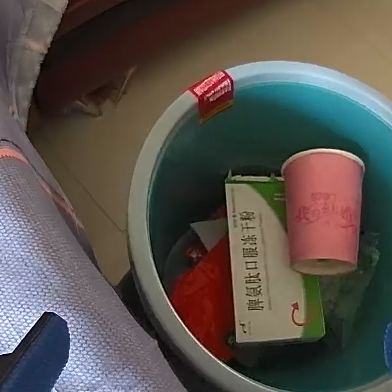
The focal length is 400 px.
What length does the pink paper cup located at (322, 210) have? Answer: I'd put the pink paper cup located at (322, 210) at 10.1 centimeters.
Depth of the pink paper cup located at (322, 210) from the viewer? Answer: Depth: 28.8 centimeters.
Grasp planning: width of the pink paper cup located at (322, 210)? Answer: I'd say 5.9 centimeters.
